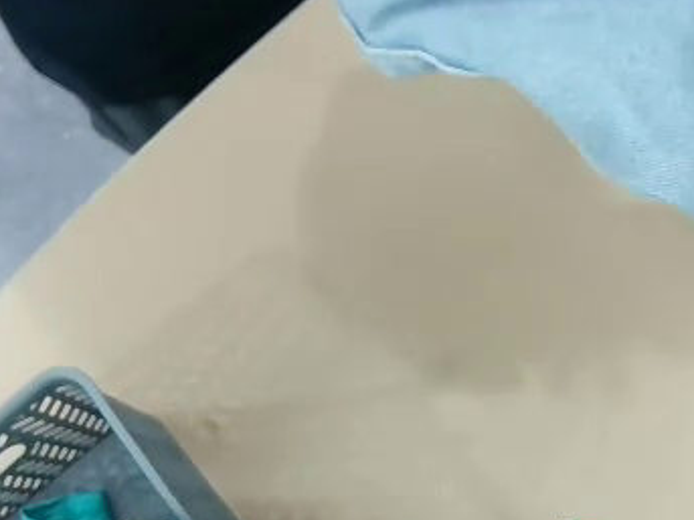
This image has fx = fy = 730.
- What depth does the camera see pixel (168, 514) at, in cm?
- Roughly 45.2 cm.
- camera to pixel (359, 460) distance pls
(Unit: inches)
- The camera is 18.1 in from pixel (359, 460).
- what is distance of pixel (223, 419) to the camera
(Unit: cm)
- About 47.3 cm.
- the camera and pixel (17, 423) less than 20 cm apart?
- no
